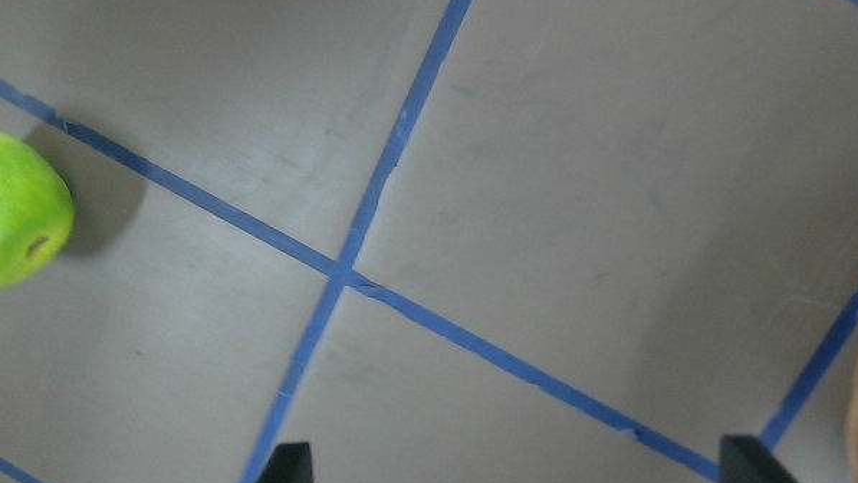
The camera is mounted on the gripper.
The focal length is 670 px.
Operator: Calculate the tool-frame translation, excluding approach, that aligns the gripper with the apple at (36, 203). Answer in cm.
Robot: Move 24.2 centimetres left and 4.1 centimetres up.
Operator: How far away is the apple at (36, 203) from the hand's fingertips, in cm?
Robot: It's 31.9 centimetres.
